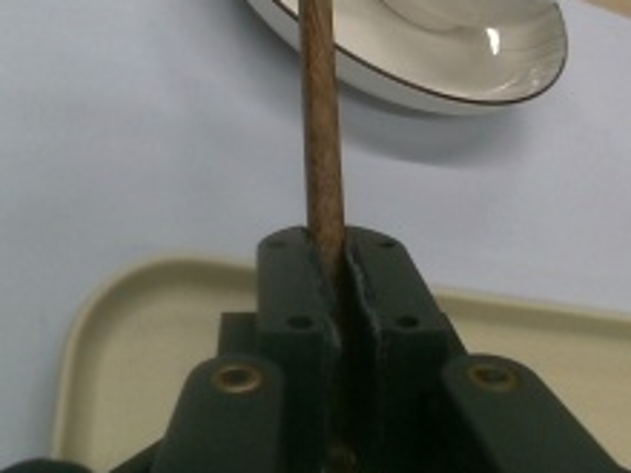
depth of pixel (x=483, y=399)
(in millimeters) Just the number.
69
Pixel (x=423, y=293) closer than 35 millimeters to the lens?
no
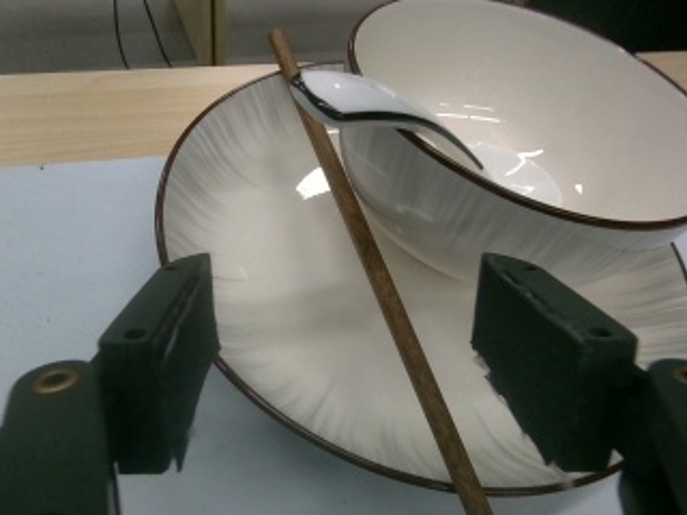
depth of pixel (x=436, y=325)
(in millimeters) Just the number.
165
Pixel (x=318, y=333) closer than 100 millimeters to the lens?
no
